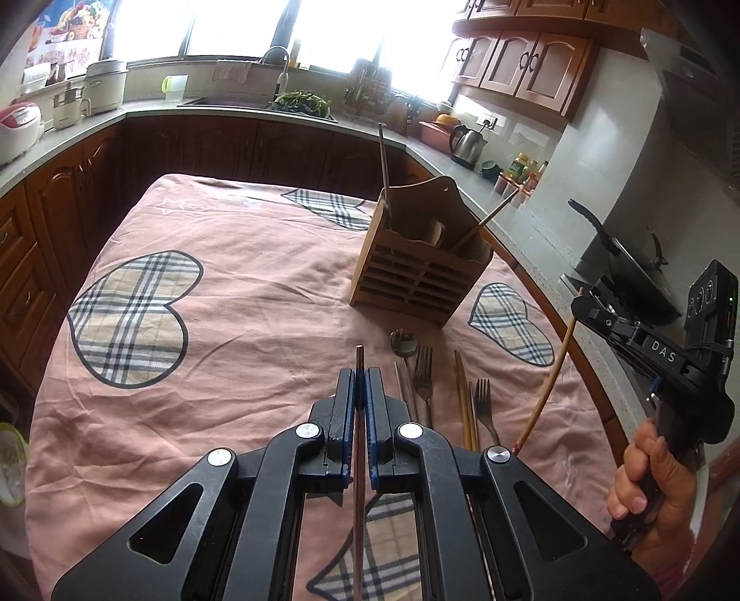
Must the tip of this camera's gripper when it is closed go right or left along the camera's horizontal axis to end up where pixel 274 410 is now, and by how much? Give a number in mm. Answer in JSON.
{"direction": "left", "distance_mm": 73}

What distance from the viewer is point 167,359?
22.8 cm

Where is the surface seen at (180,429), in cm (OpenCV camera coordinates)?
(-14.8, 10.6, 19.0)

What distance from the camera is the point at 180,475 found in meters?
0.162

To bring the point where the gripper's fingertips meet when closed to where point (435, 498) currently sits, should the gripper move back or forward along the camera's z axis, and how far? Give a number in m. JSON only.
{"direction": "back", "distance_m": 0.082}

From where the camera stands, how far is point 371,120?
1.461m

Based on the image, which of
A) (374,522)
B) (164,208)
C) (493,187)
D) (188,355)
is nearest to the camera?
(374,522)

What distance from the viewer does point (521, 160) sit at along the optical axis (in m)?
1.131

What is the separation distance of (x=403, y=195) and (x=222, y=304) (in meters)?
0.251

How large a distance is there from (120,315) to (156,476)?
0.182 metres

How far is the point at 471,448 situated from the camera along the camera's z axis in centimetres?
26.1

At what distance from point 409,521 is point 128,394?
0.904 ft

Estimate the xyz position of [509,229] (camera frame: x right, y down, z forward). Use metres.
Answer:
(0.451, -0.218, 0.732)

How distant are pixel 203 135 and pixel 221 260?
43.06 inches

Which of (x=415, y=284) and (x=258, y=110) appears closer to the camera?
(x=415, y=284)

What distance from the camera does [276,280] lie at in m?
0.357

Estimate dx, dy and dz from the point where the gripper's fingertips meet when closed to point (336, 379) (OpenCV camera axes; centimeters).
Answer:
(-2.0, 4.3, 15.2)

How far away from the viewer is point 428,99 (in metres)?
1.652

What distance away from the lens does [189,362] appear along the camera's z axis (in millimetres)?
237

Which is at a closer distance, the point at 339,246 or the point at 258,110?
the point at 339,246

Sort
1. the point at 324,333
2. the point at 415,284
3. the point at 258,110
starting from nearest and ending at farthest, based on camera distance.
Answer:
the point at 324,333, the point at 415,284, the point at 258,110

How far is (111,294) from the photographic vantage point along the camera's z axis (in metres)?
0.248

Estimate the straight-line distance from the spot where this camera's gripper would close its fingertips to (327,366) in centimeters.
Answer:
16.6

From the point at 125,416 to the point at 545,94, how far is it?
1.422 meters

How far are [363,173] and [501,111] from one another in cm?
98.2

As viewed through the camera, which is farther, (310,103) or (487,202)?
(310,103)

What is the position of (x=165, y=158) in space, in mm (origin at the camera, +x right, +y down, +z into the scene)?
(-922, -701, 1020)
